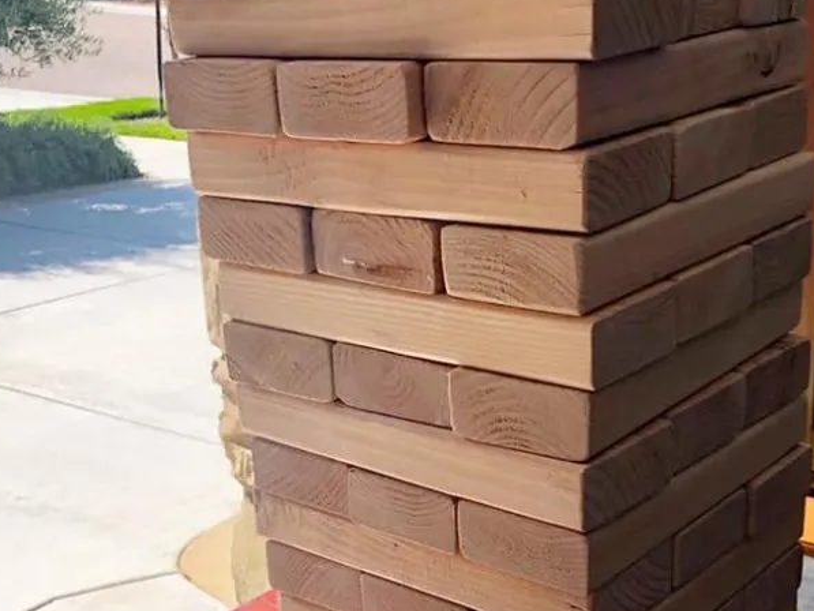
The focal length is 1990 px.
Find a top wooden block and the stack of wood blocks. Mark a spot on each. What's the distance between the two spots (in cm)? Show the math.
Top wooden block: at (441, 10), depth ≈ 103.0 cm
Stack of wood blocks: at (528, 453), depth ≈ 108.1 cm
Gap in the image plane ≈ 23.6 cm
Depth gap = 108.1 - 103.0 = 5.1 cm
Straight-line distance = √(gap in the image plane² + depth gap²) = √(23.6² + 5.1²) = 24.1 cm
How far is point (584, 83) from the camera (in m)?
1.000
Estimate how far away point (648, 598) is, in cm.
114.1
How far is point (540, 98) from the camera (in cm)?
100.8
